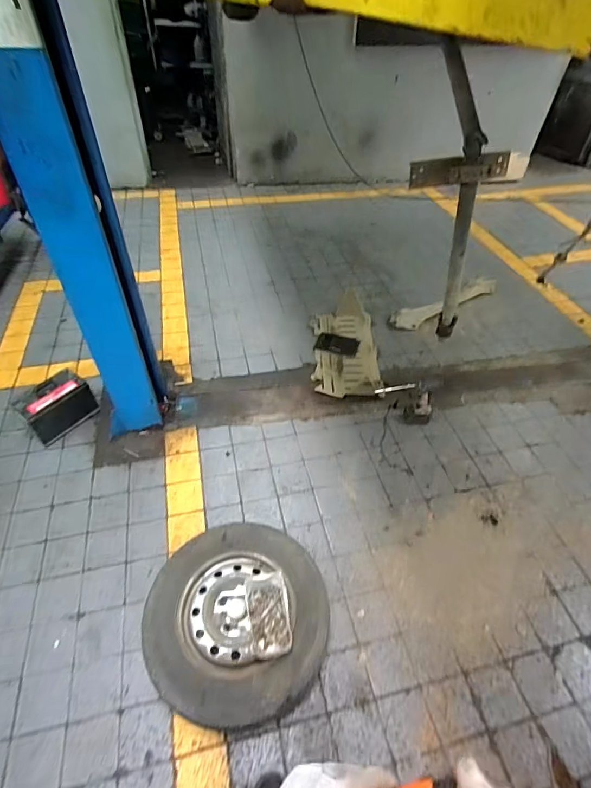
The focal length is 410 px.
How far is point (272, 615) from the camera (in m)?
1.283
